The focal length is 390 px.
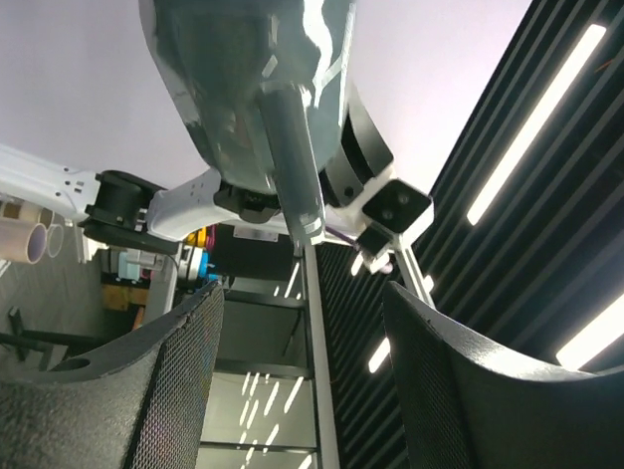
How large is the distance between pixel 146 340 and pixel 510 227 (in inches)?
102.68

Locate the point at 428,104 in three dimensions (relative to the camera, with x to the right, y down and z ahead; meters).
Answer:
(0.227, -0.255, 0.761)

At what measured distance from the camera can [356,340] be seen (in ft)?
14.38

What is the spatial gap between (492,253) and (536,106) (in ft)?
3.03

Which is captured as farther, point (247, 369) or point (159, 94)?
point (247, 369)

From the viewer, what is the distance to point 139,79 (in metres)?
0.68

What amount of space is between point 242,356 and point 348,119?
495.1 cm

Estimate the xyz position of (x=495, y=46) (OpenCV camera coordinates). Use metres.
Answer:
(0.331, -0.340, 0.700)

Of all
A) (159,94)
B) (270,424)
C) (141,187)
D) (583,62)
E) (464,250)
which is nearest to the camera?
(141,187)

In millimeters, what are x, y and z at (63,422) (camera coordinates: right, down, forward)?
(-35, 26, 53)

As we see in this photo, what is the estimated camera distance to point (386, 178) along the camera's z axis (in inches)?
11.80

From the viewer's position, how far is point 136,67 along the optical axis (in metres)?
0.67

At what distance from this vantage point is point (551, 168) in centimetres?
214.2

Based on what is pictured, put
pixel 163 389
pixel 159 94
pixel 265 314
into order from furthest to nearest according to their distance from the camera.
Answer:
1. pixel 265 314
2. pixel 159 94
3. pixel 163 389

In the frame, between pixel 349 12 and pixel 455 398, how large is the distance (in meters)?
0.12

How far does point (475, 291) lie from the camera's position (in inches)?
97.56

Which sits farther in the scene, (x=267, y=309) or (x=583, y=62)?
(x=267, y=309)

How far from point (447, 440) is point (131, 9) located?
2.420 ft

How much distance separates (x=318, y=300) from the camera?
5239 millimetres

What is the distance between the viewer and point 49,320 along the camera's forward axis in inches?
135.67

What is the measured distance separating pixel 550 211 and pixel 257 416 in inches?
155.97

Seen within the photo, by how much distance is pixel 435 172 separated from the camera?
86.5 centimetres

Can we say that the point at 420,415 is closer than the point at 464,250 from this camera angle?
Yes
